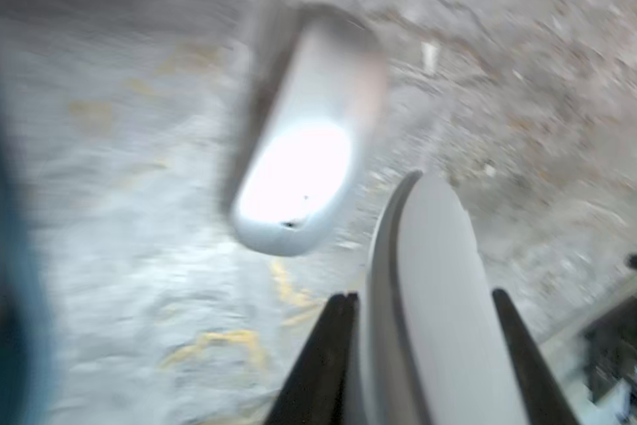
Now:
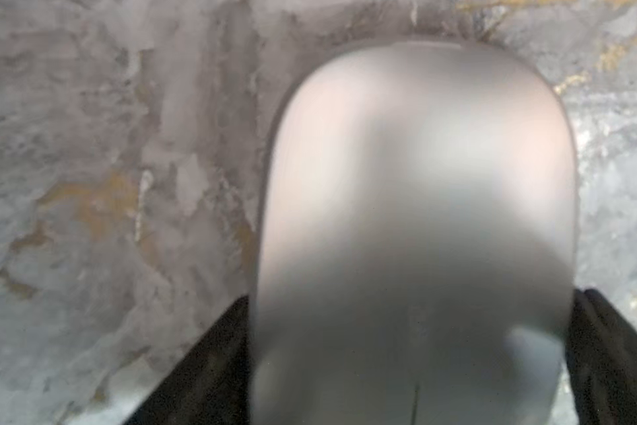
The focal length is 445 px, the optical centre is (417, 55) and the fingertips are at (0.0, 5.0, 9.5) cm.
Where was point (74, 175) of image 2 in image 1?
[192, 41]
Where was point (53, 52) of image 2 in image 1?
out of view
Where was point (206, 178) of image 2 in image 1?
[248, 57]
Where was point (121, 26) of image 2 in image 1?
out of view
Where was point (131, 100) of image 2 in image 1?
[228, 15]
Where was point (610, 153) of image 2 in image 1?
[396, 84]
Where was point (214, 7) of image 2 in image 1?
out of view
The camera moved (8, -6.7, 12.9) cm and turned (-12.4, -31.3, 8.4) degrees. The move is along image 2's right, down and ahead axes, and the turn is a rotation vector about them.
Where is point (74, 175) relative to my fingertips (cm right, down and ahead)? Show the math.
Match in image 1: (192, 41)
Lens distortion: small
Without the rotation = (192, 41) rotated by (12.4, 31.3, -8.4) degrees = (443, -39)
Shift in x = 443 - 74 = 369 px
Pixels from centre = 443 - 417 = 26 px
Depth = (focal length · move right - pixels from centre · move ahead) / shift = (445 · 8 - 26 · 12.9) / 369 = (3560 - 335.4) / 369 = 3224.6 / 369 = 8.7 cm
Right of the camera ≈ -6.7 cm
Down from the camera ≈ 2.2 cm
Offset = (right, down, depth) - fingertips = (-6.7, 2.2, 8.7) - (0.0, 5.0, 9.5) = (-6.7, -2.8, -0.8) cm
Between the fingers? no
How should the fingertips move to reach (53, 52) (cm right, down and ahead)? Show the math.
Match in image 1: out of view, so can't triangulate
Depth by eye ≈ 8.1 cm
Right of the camera = (x - centre x) · depth / focal length = (53 - 417) · 8.1 / 445 = -6.6 cm
Down from the camera = (y - centre y) · depth / focal length = (52 - 55) · 8.1 / 445 = -0.1 cm
Offset = (right, down, depth) - fingertips = (-6.6, -0.1, 8.1) - (0.0, 5.0, 9.5) = (-6.6, -5.1, -1.4) cm
Between the fingers? no
